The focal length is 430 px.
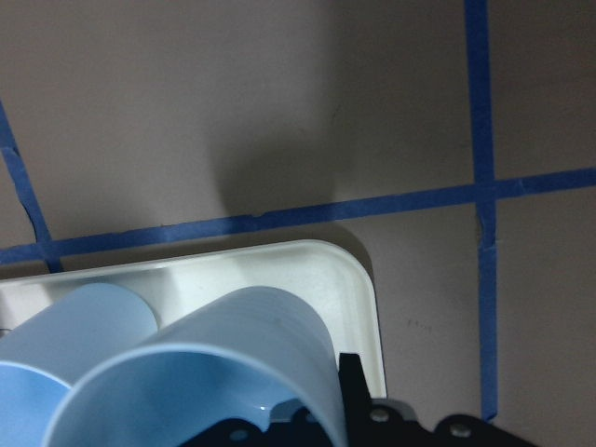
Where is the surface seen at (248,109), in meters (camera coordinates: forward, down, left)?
(0.213, -0.057, 0.026)

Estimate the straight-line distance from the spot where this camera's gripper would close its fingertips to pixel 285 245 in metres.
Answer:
0.086

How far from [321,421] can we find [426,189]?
145 millimetres

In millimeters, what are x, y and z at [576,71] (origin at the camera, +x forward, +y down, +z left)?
(201, -72, -129)

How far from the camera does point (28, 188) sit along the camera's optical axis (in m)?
0.231

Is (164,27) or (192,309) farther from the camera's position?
(192,309)

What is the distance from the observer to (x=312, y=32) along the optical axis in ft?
0.655

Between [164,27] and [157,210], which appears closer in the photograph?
[164,27]

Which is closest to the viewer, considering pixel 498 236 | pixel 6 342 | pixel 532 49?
pixel 6 342

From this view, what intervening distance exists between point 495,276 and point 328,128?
0.124 meters

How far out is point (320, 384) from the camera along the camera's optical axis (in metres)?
0.130

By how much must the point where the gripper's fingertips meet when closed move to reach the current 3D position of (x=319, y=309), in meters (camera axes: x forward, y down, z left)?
(0.085, -0.010, 0.002)

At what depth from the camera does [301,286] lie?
0.790 feet

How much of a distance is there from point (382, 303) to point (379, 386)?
53mm

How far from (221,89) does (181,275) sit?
4.04 inches

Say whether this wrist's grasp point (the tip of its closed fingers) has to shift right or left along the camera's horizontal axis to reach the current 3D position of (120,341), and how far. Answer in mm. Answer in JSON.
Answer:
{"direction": "left", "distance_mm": 98}

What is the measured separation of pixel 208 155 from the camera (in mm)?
221

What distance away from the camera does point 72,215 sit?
23.6 centimetres

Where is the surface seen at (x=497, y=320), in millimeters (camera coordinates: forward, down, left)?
(248, 55, -113)

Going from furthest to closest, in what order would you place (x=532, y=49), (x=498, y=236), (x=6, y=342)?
1. (x=498, y=236)
2. (x=532, y=49)
3. (x=6, y=342)

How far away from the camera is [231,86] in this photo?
20.9 centimetres

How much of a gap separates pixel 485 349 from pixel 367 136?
0.478ft

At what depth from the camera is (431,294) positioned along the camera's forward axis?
0.800 feet

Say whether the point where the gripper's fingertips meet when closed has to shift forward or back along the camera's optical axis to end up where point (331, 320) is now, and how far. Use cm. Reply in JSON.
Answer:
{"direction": "forward", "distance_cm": 8.7}

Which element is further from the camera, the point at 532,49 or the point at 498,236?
the point at 498,236

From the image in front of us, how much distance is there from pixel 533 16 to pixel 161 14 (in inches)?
6.66

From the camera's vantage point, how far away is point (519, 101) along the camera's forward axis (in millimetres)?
206
